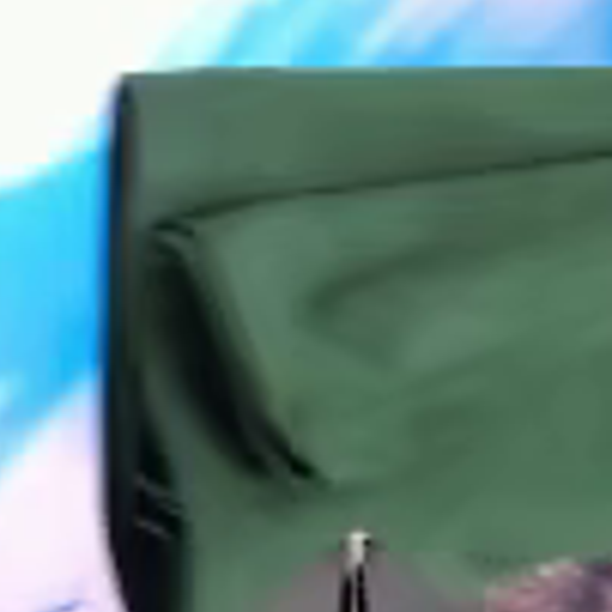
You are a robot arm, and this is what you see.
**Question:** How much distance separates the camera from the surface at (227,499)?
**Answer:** Approximately 33.6 centimetres.

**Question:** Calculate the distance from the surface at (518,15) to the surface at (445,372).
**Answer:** Approximately 8.3 centimetres.

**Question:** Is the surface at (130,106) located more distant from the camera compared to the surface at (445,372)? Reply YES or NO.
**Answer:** NO.

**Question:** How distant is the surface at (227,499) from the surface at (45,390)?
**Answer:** Approximately 5.2 centimetres.

